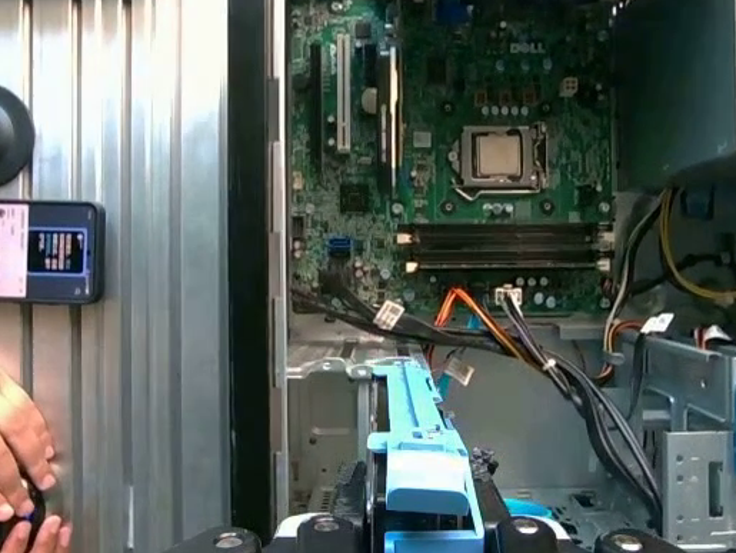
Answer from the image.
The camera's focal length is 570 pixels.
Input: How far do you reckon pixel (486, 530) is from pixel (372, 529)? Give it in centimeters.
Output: 2.5 cm.
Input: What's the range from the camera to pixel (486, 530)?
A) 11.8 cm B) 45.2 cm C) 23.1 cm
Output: A
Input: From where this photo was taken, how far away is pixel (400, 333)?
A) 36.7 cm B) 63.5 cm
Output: A
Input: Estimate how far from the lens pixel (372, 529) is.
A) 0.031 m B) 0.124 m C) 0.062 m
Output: B
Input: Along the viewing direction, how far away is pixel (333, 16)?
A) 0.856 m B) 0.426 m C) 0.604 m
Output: B
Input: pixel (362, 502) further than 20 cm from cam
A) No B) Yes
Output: A
